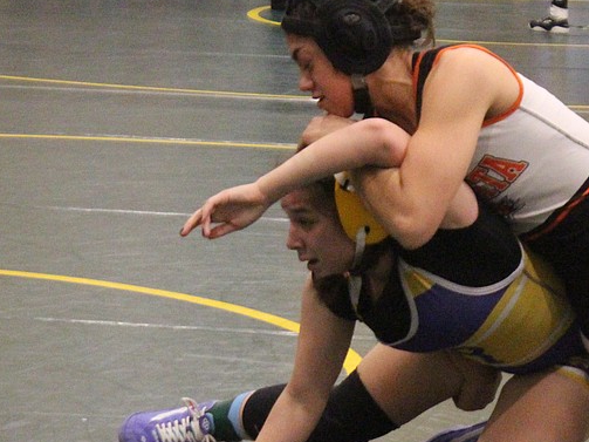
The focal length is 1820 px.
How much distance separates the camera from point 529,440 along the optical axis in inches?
129

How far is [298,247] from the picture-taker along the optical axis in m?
3.19

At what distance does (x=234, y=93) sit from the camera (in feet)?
28.0

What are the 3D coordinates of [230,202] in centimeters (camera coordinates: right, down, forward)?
(-11, -3, 300)

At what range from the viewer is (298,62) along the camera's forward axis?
3194 mm

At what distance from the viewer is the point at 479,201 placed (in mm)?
3269

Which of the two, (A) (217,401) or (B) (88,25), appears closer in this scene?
(A) (217,401)

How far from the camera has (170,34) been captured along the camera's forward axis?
419 inches

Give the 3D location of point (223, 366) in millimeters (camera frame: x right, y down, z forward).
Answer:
(-165, 335, 4211)

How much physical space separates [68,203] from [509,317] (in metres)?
3.03

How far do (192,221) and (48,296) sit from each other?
1904 mm

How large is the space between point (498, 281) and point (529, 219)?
15 centimetres

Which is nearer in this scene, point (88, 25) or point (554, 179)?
point (554, 179)

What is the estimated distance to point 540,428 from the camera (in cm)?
329

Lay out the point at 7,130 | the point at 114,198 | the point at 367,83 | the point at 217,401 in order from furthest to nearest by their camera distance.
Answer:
the point at 7,130 → the point at 114,198 → the point at 217,401 → the point at 367,83

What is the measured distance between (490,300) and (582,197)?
0.26 metres

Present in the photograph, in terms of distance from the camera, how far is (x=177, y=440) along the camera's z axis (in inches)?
143

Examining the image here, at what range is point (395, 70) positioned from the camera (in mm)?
3140

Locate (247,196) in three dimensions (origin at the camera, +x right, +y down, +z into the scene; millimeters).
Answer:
(-76, -40, 2983)

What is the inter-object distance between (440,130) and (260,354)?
4.62 ft

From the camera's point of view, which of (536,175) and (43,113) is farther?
(43,113)

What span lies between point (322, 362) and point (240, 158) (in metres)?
3.63

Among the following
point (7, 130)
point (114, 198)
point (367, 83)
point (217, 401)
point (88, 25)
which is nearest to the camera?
point (367, 83)
